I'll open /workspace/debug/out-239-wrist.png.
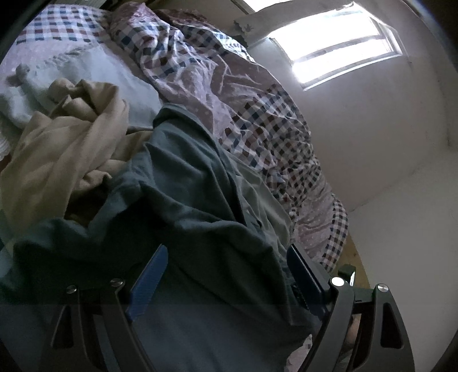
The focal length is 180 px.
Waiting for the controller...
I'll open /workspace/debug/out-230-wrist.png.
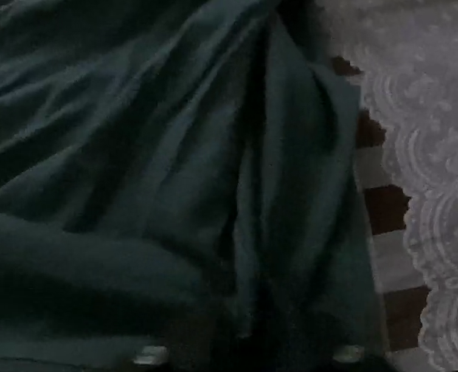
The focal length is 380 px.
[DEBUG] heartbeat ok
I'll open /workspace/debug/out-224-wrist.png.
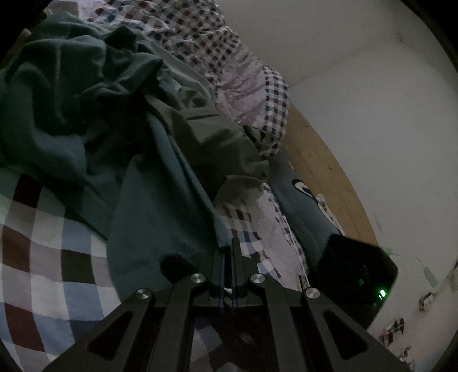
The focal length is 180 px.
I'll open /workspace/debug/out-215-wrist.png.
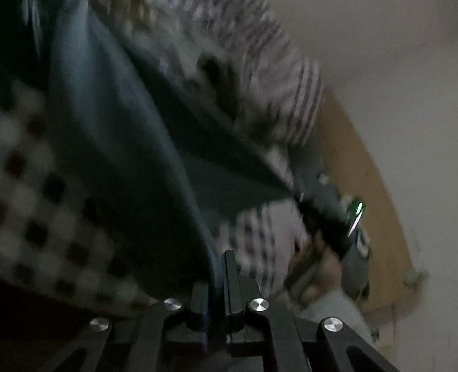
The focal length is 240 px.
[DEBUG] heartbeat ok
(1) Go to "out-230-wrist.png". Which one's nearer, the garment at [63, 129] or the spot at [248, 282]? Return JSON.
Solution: {"answer": "spot at [248, 282]"}
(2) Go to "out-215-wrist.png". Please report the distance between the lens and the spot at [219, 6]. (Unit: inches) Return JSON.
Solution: {"answer_in": 30.0}
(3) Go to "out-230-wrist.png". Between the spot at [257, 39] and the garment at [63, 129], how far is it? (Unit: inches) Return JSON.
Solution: {"answer_in": 4.6}
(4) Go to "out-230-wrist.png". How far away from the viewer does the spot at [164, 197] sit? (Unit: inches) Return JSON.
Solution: {"answer_in": 6.3}
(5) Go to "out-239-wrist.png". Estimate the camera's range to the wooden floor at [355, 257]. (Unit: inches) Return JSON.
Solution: {"answer_in": 39.8}
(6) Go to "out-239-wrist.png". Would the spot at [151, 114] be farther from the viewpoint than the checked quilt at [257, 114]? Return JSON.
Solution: {"answer": false}
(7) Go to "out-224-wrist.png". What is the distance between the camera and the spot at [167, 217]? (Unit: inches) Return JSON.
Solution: {"answer_in": 5.6}
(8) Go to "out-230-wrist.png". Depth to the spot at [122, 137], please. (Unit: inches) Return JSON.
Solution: {"answer_in": 7.2}
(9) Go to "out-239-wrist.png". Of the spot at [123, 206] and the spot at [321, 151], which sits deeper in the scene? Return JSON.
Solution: {"answer": "spot at [321, 151]"}
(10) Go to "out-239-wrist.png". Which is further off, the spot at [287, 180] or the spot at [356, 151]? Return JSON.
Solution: {"answer": "spot at [356, 151]"}
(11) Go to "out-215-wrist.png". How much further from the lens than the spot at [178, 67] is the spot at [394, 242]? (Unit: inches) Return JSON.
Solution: {"answer_in": 16.5}
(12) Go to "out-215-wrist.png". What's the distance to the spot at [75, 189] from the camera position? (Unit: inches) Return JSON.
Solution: {"answer_in": 8.1}
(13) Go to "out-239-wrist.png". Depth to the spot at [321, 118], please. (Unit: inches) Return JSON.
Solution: {"answer_in": 39.4}
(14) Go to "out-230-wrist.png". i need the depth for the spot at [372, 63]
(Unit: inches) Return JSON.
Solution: {"answer_in": 8.1}
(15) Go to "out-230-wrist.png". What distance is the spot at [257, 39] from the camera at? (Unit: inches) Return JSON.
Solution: {"answer_in": 7.6}
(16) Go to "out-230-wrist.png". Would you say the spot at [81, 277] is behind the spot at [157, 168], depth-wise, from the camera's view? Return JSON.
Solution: {"answer": false}
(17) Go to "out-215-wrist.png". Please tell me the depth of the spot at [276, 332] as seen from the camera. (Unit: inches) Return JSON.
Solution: {"answer_in": 2.4}
